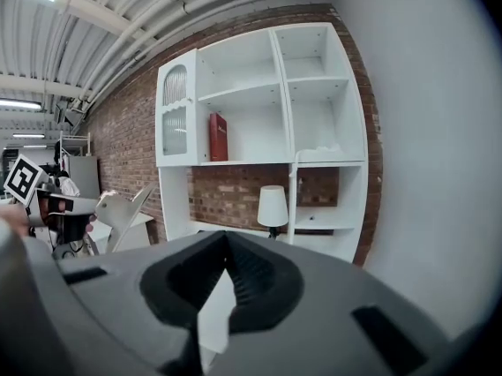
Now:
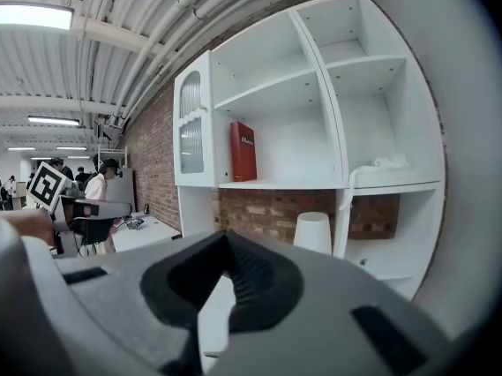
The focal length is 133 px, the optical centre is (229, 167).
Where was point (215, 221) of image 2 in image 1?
[190, 201]
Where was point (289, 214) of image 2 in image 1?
[254, 189]
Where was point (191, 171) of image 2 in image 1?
[174, 153]
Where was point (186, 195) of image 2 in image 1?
[167, 177]
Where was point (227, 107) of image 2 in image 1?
[208, 100]
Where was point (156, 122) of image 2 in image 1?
[126, 107]
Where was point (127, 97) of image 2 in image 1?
[96, 80]
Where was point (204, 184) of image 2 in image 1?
[187, 163]
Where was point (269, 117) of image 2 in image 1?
[240, 112]
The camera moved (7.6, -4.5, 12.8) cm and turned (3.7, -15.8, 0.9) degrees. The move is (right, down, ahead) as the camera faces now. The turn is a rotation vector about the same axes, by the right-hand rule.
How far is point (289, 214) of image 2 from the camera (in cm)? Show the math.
In image 1: (254, 189)
Lens distortion: too large to triangulate
Estimated depth ~ 62.3 cm
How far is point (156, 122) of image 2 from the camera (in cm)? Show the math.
In image 1: (126, 107)
Lens distortion: too large to triangulate
Estimated depth ~ 158.0 cm
